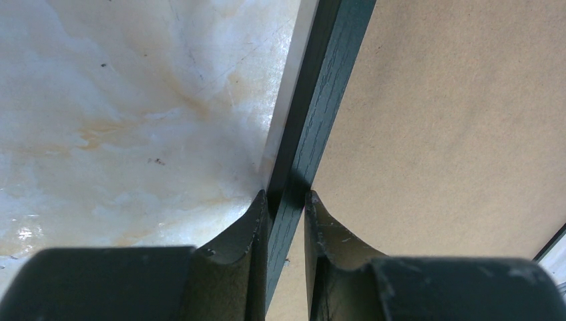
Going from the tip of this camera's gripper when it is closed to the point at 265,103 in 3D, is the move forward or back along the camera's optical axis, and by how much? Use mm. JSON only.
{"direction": "back", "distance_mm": 25}

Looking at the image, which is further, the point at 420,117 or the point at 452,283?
the point at 420,117

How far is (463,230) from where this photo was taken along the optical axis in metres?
0.255

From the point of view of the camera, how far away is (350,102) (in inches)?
5.30

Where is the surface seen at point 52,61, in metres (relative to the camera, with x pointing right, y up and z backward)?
(-0.073, 0.031, -0.088)

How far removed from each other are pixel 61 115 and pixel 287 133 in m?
0.084

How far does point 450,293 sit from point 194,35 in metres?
0.103

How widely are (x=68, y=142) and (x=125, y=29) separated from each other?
45mm

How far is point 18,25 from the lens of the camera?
0.081 metres

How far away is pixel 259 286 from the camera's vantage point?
0.344ft

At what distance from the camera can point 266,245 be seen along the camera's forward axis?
5.23 inches

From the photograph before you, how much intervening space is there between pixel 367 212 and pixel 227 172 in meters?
0.097

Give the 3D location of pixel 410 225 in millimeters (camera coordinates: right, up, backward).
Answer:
(91, -48, -214)

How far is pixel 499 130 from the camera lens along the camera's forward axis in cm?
19.5

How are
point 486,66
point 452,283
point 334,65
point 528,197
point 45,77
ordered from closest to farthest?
1. point 452,283
2. point 45,77
3. point 334,65
4. point 486,66
5. point 528,197

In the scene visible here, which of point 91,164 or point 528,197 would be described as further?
point 528,197

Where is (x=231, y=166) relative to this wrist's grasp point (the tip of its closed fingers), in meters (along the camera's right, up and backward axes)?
(-0.026, 0.016, 0.015)

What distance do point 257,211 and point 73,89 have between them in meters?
0.075

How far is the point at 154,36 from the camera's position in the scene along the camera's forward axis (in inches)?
3.74

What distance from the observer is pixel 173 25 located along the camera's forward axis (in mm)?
95

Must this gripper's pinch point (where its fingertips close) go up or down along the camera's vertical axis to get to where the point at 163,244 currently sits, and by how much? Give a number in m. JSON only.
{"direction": "down", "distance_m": 0.022}

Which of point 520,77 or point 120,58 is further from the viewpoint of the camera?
point 520,77

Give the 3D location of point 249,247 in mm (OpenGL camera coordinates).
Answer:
(-11, -24, -79)

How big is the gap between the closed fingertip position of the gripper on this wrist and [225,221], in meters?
0.034

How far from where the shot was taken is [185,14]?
9.5cm

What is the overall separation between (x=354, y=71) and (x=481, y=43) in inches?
2.96

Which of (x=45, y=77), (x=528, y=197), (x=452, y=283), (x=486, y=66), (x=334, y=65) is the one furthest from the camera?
(x=528, y=197)
